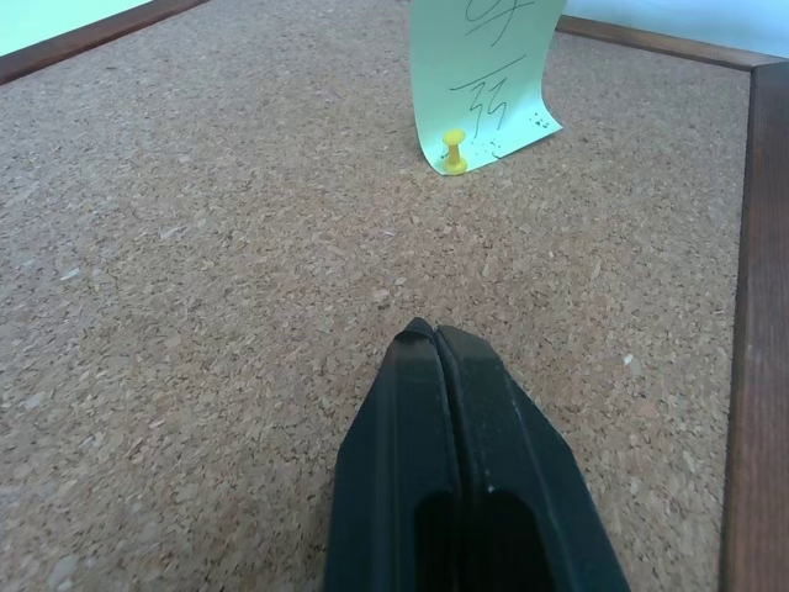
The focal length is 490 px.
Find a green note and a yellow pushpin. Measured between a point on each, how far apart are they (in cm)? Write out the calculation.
Green note: pixel (477, 49), depth ≈ 13.6 cm
Yellow pushpin: pixel (456, 165), depth ≈ 15.2 cm
Gap across the image ≈ 2.9 cm
Depth gap = 15.2 − 13.6 = 1.6 cm
Distance = √(gap across the image² + depth gap²) = √(2.9² + 1.6²) = 3.3 cm
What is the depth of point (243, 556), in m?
0.079
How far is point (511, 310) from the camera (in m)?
0.115
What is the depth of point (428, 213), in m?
0.138
